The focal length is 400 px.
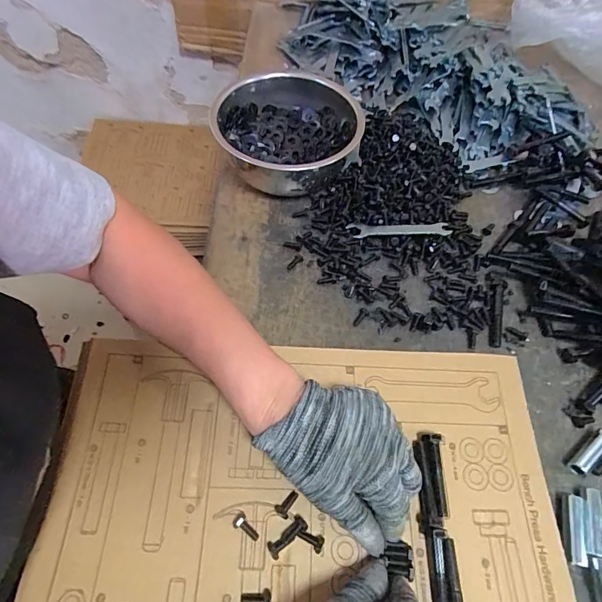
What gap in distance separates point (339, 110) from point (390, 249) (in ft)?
0.640

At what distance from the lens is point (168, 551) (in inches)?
11.04

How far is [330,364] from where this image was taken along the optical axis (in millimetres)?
353

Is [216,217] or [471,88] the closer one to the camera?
[216,217]

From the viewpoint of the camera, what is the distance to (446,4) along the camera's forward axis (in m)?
0.632

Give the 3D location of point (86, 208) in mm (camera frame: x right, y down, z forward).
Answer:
(-150, -65, 278)

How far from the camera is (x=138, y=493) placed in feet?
0.972

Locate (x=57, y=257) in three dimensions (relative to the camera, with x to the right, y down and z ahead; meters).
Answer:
(-0.171, -0.031, 0.279)

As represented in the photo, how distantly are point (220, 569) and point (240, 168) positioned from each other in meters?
0.385

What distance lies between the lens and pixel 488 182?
1.738 ft

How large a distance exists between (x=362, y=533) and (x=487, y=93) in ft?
1.856

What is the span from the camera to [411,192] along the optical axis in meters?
0.466

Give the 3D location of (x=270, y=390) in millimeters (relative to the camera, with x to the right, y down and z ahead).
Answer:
(-21, 63, 279)

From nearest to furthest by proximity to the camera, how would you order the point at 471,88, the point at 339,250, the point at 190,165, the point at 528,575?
the point at 528,575
the point at 339,250
the point at 471,88
the point at 190,165

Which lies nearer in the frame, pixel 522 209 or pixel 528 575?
pixel 528 575

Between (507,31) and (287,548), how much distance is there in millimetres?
888

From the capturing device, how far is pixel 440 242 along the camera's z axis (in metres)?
0.445

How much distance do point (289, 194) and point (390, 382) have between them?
24.7 centimetres

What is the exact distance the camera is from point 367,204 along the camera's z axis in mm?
458

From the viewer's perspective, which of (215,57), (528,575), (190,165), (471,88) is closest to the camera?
(528,575)

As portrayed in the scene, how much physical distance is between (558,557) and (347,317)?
0.256 metres

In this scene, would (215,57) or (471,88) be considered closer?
(471,88)

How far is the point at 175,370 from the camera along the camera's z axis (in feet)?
1.106
